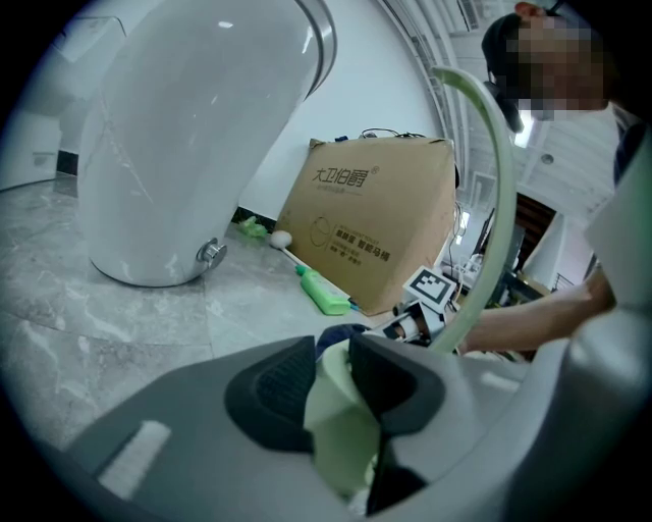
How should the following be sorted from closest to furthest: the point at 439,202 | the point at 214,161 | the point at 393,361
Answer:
the point at 393,361, the point at 214,161, the point at 439,202

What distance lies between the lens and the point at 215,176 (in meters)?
0.159

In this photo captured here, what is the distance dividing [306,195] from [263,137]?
61.7 cm

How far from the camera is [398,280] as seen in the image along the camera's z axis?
0.461 meters

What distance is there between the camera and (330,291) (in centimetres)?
40.2

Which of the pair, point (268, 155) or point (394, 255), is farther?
point (268, 155)

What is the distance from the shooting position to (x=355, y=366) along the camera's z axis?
92mm

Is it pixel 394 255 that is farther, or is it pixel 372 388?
pixel 394 255

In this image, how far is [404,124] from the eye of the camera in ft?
4.210

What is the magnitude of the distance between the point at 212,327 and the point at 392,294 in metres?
0.481

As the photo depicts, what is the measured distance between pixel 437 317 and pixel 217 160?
34.4cm

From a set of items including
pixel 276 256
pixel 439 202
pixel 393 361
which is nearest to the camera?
pixel 393 361

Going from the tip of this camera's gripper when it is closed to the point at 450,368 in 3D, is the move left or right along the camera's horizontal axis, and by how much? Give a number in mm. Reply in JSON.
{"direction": "right", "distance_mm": 42}

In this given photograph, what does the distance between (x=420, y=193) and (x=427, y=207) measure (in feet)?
0.167

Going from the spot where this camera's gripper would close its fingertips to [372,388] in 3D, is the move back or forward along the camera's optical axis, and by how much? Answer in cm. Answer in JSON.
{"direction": "back", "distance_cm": 3.8}

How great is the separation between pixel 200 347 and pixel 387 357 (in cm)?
20.4

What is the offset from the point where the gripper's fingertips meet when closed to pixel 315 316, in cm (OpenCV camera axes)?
(-4.2, 7.7, 22.1)

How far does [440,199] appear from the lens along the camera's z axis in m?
0.417

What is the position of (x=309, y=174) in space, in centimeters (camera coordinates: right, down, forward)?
(-12.2, -48.5, 81.6)

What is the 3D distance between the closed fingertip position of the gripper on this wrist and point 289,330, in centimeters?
17.5

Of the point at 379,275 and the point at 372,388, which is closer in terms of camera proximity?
the point at 372,388

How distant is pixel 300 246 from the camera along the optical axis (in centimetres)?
74.0

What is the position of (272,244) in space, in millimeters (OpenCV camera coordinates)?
(-277, -70, 706)

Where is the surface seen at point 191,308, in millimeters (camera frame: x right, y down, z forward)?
(-207, 74, 175)

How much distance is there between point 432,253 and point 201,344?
714mm

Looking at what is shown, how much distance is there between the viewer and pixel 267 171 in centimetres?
79.7

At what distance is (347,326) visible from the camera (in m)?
0.214
